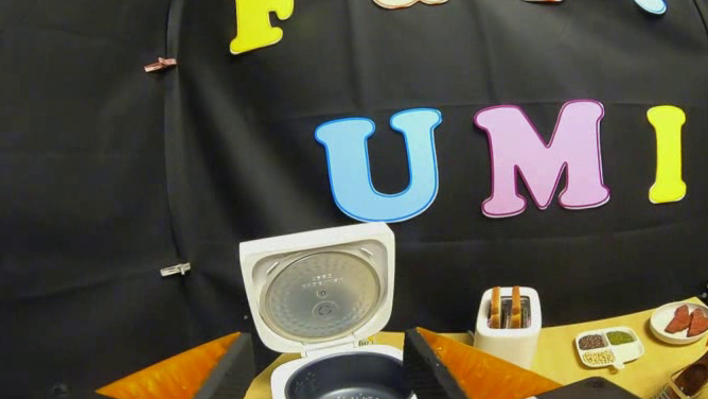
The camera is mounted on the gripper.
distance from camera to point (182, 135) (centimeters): 94
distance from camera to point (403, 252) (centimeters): 86
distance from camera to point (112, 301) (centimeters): 70
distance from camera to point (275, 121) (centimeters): 88
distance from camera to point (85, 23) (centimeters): 61
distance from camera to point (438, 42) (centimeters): 76
